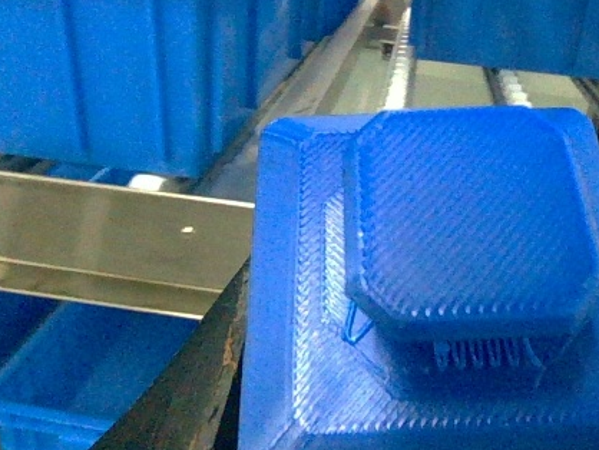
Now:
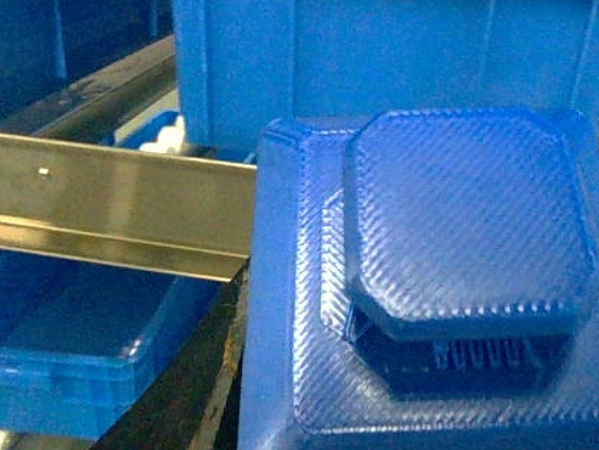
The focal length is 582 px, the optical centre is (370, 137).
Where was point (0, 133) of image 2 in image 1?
out of view
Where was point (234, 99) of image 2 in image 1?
out of view
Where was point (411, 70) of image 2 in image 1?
[3, 53]
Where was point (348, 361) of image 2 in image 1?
moved
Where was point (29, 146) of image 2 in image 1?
out of view
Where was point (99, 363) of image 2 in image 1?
out of view
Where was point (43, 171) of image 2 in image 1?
out of view
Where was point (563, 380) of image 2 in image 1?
on the gripper
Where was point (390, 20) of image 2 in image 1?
out of view
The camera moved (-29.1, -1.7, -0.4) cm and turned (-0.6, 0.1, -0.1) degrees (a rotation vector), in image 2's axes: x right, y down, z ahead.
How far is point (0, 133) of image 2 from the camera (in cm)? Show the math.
Match in image 1: out of view, so can't triangulate
Depth ≈ 40.9 cm
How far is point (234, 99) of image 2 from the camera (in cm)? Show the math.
Match in image 1: out of view, so can't triangulate
Depth ≈ 43.8 cm
